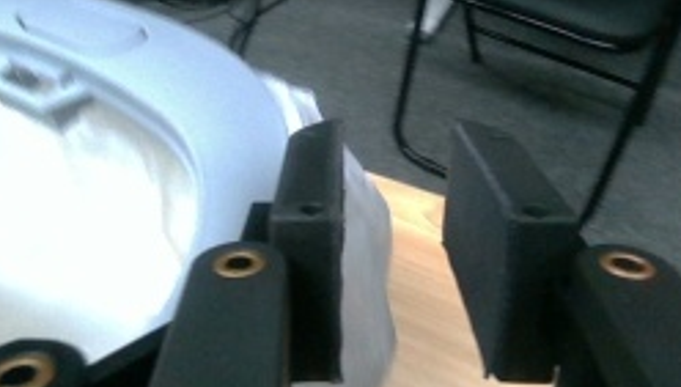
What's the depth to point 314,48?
1575mm

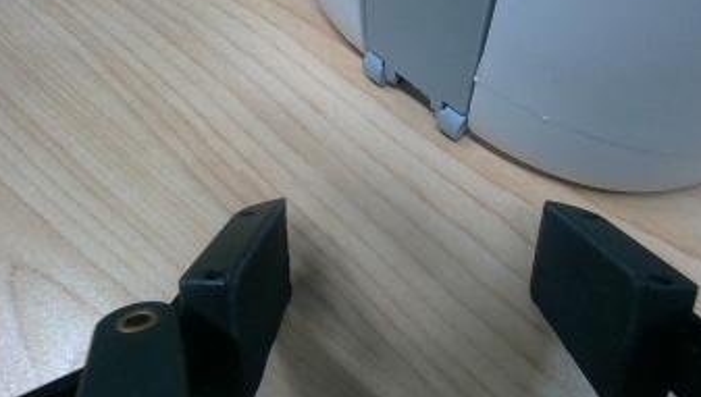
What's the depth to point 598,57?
84mm

